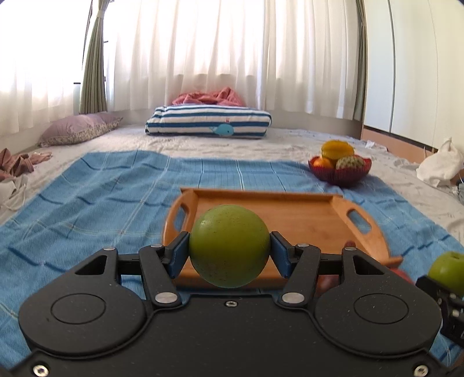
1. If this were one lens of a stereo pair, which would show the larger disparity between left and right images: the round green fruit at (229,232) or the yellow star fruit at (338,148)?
The round green fruit.
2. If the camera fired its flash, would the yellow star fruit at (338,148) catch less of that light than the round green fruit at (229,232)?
Yes.
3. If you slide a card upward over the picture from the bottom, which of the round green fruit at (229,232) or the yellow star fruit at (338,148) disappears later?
The yellow star fruit.
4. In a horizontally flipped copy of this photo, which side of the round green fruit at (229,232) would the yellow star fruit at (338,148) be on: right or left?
Left.
